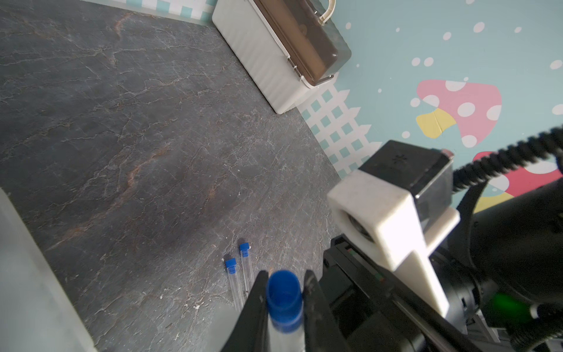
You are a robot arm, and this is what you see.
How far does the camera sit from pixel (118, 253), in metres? Approximately 0.23 m.
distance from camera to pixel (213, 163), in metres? I'd say 0.37 m.
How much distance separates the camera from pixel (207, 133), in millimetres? Its depth is about 385 mm.
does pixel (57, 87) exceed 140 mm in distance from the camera Yes.
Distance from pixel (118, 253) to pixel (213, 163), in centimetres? I get 18 cm.
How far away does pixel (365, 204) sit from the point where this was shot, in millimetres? Maybe 81 mm.
